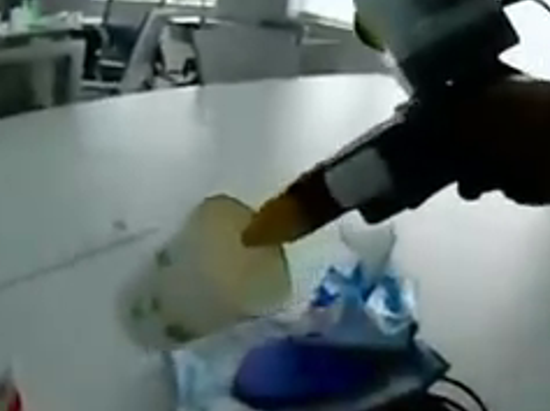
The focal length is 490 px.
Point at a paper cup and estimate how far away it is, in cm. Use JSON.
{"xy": [205, 282], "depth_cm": 22.3}
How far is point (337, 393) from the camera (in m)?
0.340
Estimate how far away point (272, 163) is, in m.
0.714
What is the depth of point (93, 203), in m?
0.600
